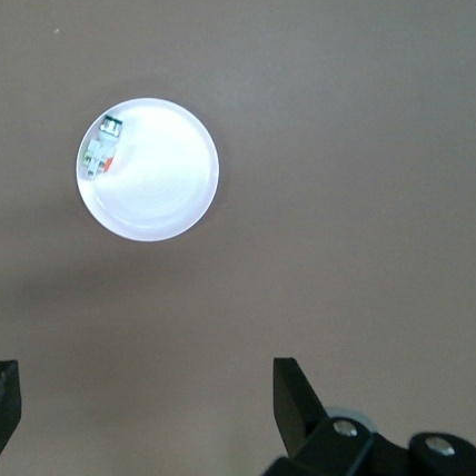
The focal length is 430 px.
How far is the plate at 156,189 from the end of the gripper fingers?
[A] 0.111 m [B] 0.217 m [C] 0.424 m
C

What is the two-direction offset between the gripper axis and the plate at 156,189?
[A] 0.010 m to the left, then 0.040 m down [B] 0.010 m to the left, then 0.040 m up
B

